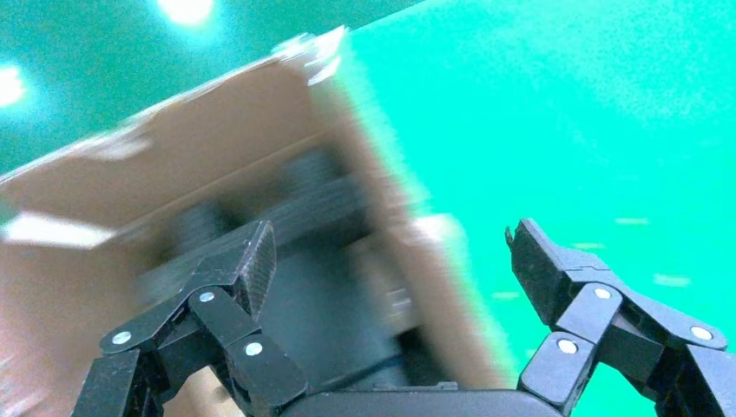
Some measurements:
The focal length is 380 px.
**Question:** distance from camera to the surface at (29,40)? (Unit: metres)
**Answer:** I'd say 0.512 metres.

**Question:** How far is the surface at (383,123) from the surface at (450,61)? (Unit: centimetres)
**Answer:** About 12.5 centimetres apart.

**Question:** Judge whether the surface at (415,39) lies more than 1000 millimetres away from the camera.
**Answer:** no

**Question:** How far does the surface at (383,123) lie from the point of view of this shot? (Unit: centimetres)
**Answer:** 48.1 centimetres.

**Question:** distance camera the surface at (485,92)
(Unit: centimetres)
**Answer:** The depth is 48.8 centimetres.

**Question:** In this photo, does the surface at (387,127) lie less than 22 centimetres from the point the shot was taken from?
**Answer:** no

